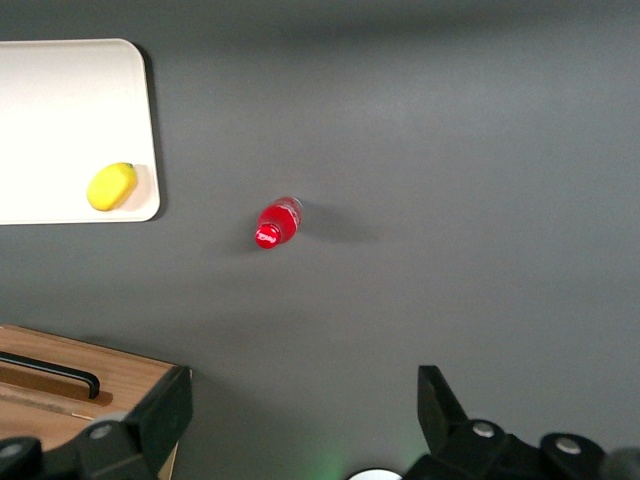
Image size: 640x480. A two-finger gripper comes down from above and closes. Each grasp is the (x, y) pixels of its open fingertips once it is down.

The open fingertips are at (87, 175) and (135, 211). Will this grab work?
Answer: Yes

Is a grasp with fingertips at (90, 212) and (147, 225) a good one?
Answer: No

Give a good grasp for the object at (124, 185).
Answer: [[87, 178], [145, 193]]

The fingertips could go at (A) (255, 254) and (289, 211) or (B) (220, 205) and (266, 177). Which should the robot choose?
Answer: A

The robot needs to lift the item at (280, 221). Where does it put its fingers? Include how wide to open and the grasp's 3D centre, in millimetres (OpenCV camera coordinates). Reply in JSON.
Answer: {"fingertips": [[262, 205], [288, 253]], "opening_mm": 66, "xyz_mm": [-58, -13, 458]}

